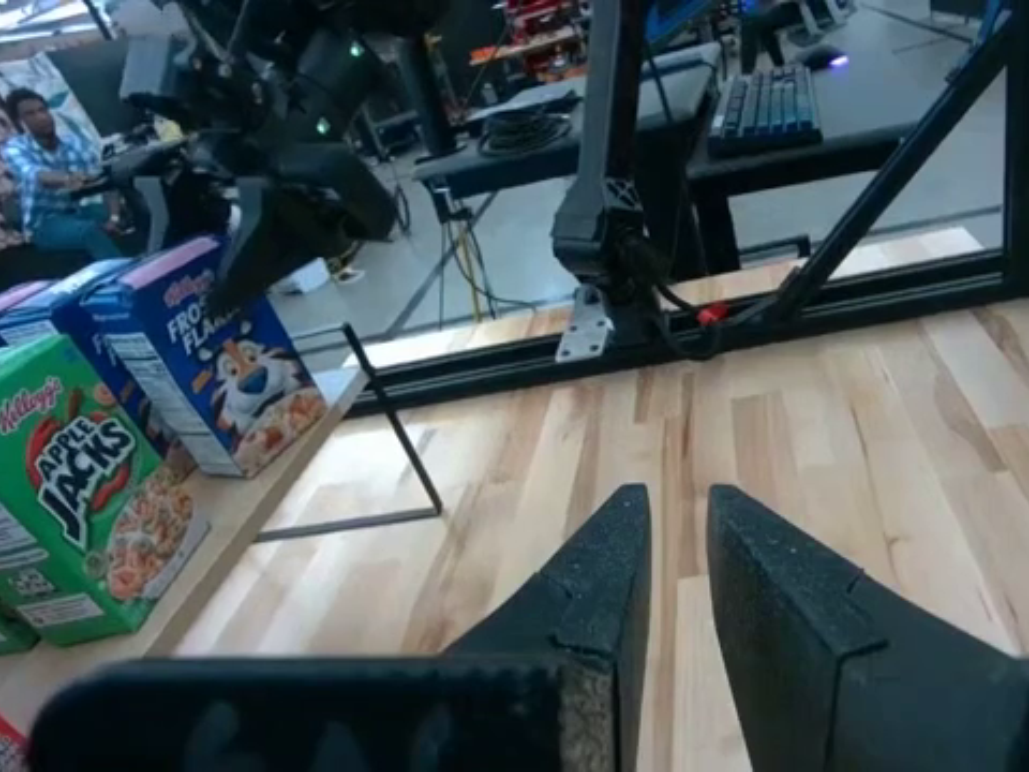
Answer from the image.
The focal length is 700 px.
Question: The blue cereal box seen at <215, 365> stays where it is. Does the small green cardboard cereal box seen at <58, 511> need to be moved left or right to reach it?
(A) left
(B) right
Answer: (B) right

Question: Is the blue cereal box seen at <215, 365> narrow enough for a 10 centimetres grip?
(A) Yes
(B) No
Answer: (A) Yes

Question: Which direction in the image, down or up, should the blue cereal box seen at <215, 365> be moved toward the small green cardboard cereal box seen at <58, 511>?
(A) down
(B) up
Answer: (A) down

